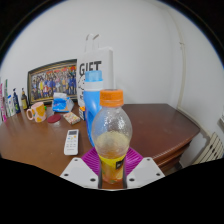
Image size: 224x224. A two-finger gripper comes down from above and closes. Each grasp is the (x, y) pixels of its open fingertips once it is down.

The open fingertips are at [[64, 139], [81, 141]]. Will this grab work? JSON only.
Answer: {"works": true}

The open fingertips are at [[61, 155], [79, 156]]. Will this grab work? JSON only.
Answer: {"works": false, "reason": "off_balance"}

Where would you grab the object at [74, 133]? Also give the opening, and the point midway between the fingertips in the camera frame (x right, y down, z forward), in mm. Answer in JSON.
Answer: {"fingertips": [[64, 142], [81, 141]], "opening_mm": 69, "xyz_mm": [-150, 117, 289]}

